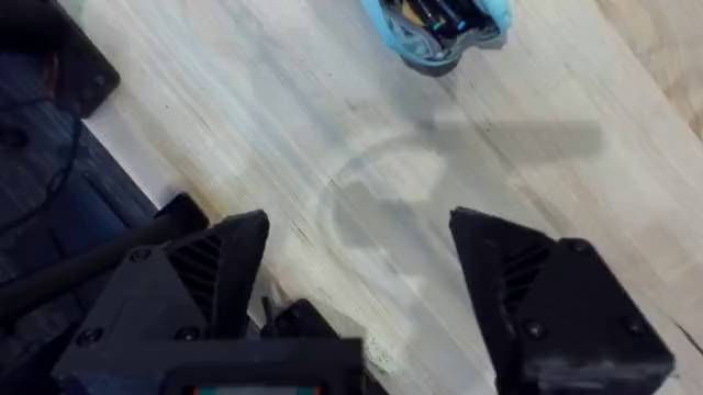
**Question:** Compute the depth of the open bag near <439, 27> in camera coordinates.
A) 5.7 inches B) 12.3 inches C) 2.6 inches D) 1.2 inches
**Answer:** B) 12.3 inches

**Question:** Is the camera more than 9.1 inches away from the counter near <331, 155>?
A) Yes B) No
**Answer:** A) Yes

**Question:** Say which is more distant from the camera: pixel <82, 120> or pixel <104, 162>.
A) pixel <104, 162> B) pixel <82, 120>
**Answer:** A) pixel <104, 162>

